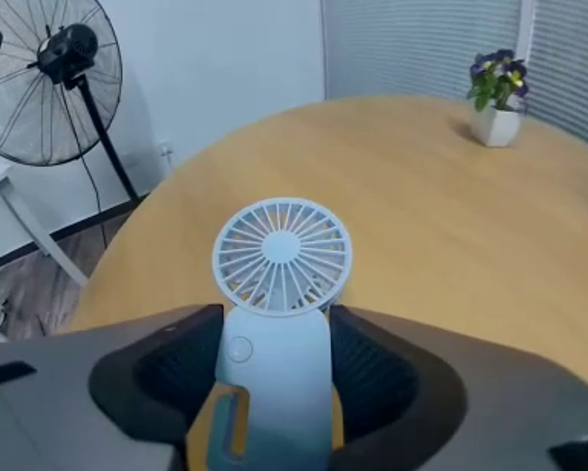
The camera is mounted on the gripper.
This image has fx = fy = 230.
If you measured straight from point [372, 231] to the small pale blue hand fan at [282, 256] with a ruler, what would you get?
6.2 in

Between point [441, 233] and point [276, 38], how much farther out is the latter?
35.2 in

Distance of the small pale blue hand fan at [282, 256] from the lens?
4.4 in

